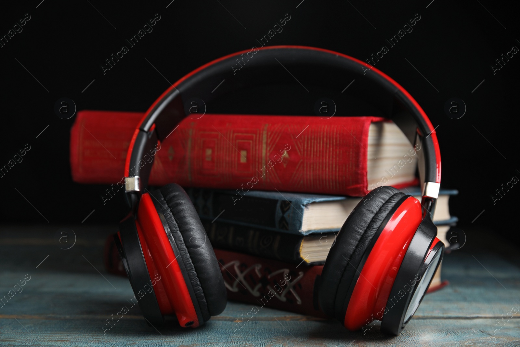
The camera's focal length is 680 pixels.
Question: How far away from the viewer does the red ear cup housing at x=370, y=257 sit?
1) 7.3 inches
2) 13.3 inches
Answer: 2) 13.3 inches

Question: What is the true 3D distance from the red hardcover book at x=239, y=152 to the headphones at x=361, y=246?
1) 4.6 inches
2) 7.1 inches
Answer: 1) 4.6 inches

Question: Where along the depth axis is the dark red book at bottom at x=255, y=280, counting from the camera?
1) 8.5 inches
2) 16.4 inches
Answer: 2) 16.4 inches

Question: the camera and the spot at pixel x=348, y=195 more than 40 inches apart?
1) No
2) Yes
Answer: 1) No

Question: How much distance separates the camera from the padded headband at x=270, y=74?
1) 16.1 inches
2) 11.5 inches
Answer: 1) 16.1 inches

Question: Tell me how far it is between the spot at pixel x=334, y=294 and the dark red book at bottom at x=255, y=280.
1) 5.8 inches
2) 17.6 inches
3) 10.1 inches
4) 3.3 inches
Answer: 4) 3.3 inches

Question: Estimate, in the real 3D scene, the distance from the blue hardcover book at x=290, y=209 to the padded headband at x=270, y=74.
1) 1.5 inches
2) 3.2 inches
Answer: 2) 3.2 inches

